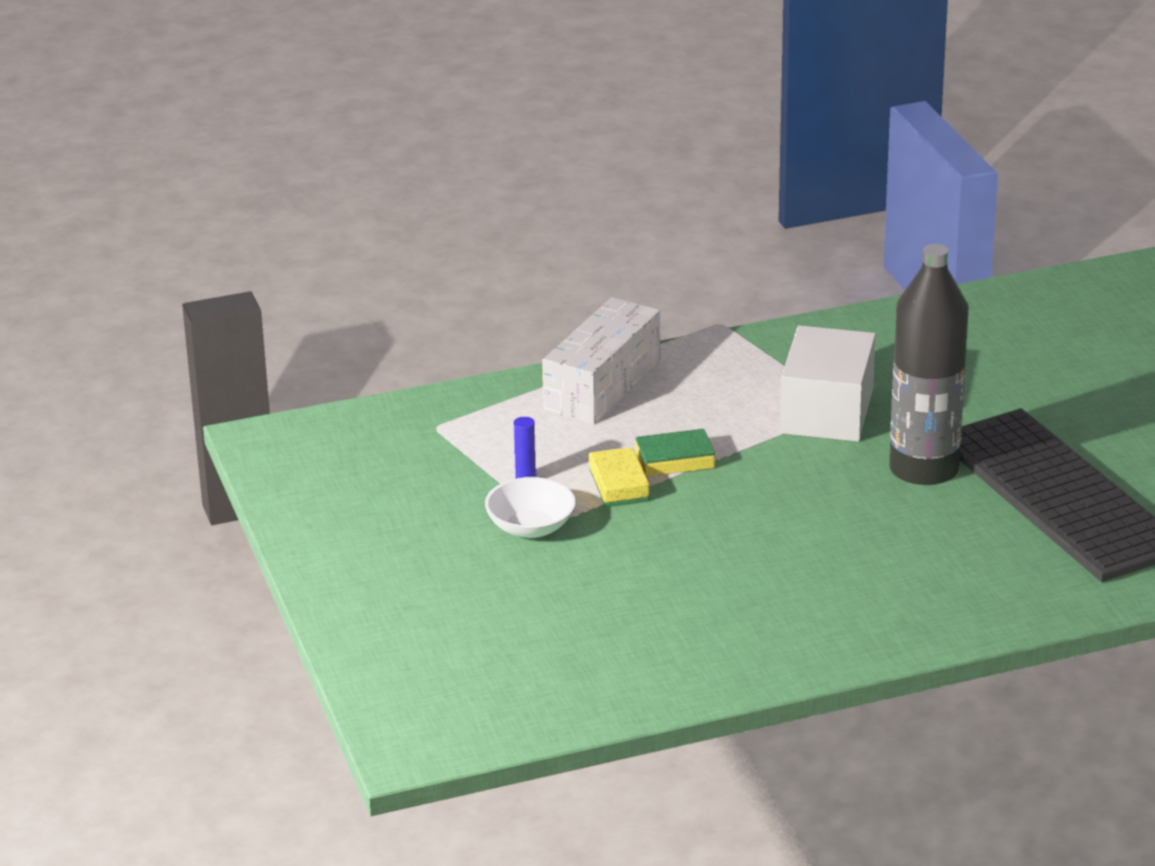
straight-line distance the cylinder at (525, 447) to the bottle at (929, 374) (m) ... 0.51
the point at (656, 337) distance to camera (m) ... 3.98
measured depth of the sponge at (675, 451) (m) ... 3.78
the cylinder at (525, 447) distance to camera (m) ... 3.73
